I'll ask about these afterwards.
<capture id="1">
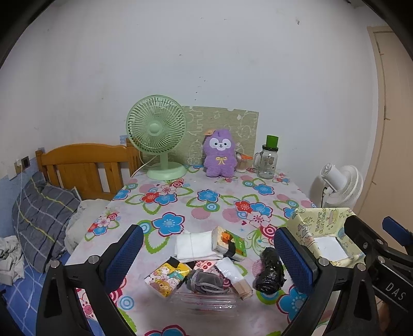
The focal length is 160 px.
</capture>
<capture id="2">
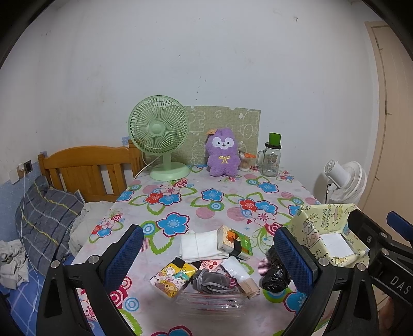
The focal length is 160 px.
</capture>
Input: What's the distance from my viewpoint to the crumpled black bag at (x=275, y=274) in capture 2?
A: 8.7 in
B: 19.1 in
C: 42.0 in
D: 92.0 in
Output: A
